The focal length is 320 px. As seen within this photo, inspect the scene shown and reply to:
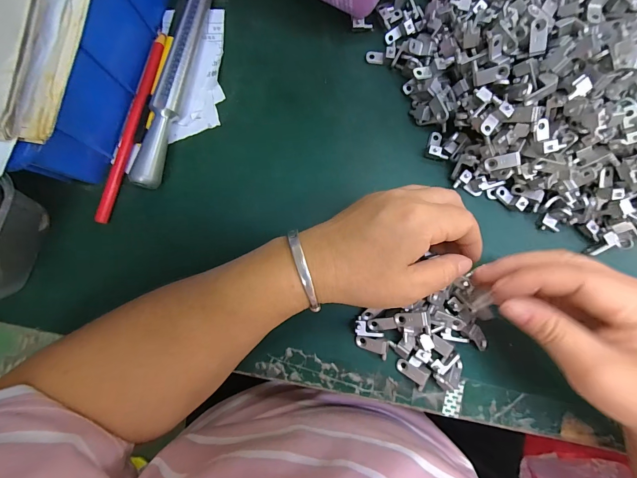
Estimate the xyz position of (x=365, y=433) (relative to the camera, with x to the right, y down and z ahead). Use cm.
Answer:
(3.4, 13.9, 23.6)

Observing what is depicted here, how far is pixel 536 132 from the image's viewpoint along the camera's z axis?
0.753 feet

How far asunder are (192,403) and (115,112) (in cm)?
22.3

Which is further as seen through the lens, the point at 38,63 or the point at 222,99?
the point at 222,99

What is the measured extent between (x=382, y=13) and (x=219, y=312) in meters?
0.269

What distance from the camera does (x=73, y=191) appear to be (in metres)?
0.251

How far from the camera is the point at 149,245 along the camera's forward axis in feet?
0.856

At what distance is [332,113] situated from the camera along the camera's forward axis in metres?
0.268

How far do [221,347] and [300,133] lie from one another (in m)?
0.173

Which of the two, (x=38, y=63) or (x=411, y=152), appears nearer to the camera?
(x=38, y=63)

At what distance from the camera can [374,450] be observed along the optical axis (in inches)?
8.50

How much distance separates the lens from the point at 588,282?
0.178m

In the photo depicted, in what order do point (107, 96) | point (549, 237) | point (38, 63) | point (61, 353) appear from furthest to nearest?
1. point (549, 237)
2. point (107, 96)
3. point (61, 353)
4. point (38, 63)

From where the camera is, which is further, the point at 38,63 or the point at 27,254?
the point at 27,254

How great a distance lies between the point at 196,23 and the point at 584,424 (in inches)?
17.05

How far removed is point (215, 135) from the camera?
0.264m

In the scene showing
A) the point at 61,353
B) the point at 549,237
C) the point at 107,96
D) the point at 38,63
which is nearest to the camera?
the point at 38,63

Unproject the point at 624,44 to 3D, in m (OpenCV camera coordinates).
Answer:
(0.190, -0.122, 0.202)

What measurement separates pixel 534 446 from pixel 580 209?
0.318 metres

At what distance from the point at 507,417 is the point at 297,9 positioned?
369mm

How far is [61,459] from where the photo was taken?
147 millimetres

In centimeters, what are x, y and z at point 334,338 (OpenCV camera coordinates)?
(1.2, 7.6, 25.3)

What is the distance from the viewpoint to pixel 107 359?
0.181 metres
